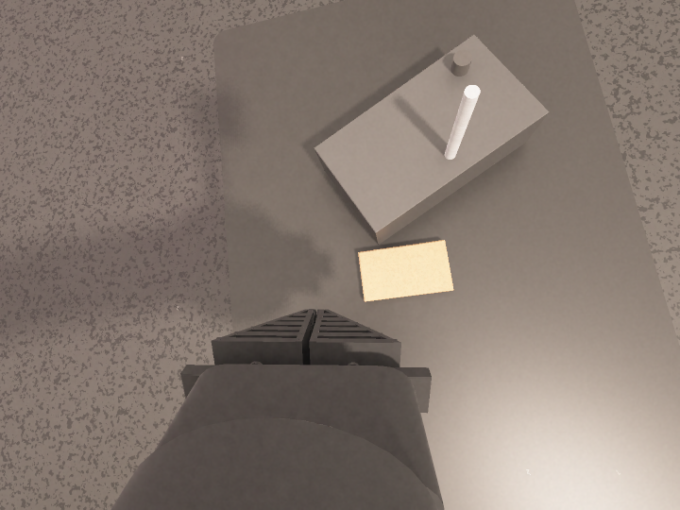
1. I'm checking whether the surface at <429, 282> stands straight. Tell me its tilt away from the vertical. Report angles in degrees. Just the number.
90
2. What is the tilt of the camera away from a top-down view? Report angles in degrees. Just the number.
13
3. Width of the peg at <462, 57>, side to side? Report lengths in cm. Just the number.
1.1
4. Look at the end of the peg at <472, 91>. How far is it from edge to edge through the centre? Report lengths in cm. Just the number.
0.7
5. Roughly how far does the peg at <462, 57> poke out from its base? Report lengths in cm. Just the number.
1.0
